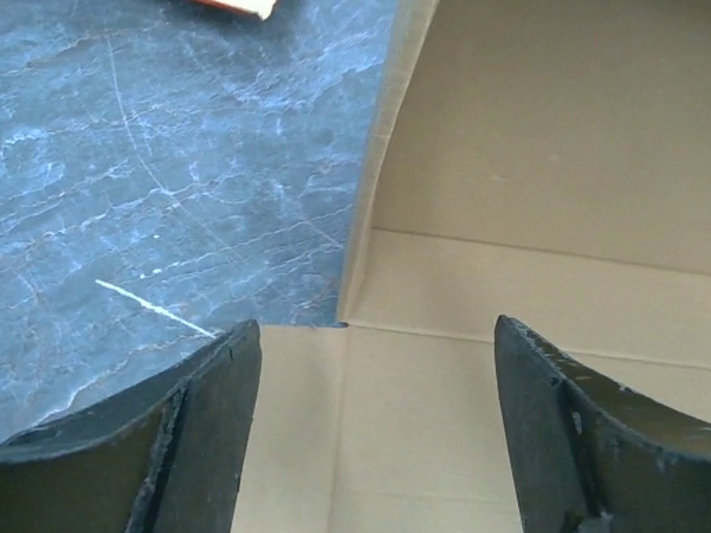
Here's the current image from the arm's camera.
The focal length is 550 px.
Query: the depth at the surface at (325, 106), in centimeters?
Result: about 32.8 centimeters
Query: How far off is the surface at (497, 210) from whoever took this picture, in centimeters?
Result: about 26.1 centimeters
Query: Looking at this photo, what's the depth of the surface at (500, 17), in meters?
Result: about 0.150 meters
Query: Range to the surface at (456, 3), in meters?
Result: about 0.145 meters
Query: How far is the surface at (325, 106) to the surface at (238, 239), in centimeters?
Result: about 10.1 centimeters
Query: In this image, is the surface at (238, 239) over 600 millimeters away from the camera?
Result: no
